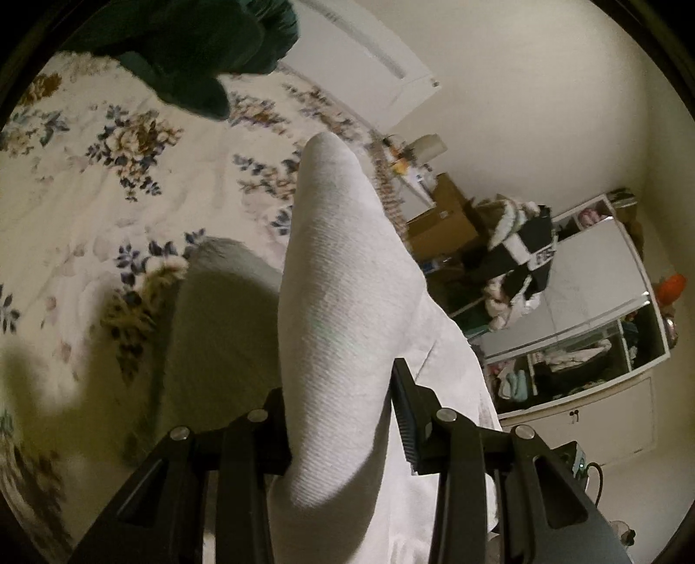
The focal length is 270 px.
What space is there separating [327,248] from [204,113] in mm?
612

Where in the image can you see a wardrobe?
[587,330]

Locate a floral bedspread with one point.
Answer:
(87, 208)

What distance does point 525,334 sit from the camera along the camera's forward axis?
2210 millimetres

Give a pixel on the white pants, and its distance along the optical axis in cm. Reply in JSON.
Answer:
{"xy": [339, 313], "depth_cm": 9.0}

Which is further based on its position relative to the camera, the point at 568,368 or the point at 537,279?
the point at 568,368

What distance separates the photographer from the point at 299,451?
2.75 inches

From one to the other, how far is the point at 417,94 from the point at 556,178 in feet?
5.12

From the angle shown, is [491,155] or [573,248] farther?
[573,248]

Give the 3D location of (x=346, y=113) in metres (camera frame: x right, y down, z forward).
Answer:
(-0.030, -0.897, 1.092)

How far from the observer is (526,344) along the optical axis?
2.18 m

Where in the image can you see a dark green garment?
(209, 48)

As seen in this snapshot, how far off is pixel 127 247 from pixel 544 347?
2.86 metres

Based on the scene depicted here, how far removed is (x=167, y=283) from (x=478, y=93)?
5.824ft

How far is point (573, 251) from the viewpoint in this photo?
199.4cm

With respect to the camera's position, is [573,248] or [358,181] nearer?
[358,181]

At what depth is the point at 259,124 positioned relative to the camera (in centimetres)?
57.9

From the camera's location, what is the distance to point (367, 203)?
11.8cm

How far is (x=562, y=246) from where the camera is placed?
209.4 cm

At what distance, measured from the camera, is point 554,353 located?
196.5 cm

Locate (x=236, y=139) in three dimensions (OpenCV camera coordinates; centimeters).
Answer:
(-26.7, -36.3, 49.7)
